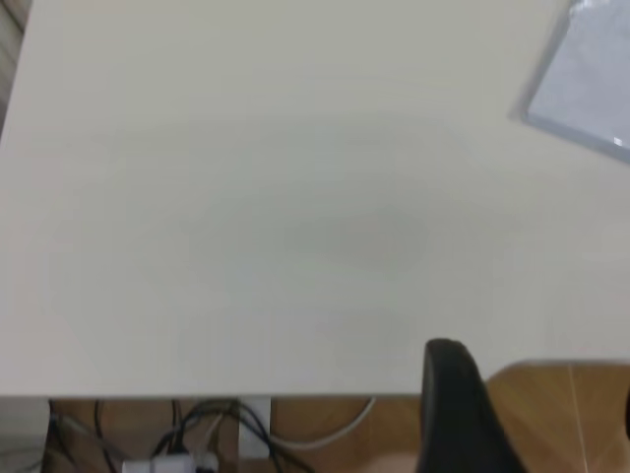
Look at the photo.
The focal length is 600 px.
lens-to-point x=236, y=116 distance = 54.2 centimetres
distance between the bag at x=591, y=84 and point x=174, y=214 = 37.9 centimetres
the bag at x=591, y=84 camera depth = 53.4 centimetres
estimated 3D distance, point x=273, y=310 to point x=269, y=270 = 3.4 centimetres
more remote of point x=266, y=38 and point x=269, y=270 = point x=266, y=38
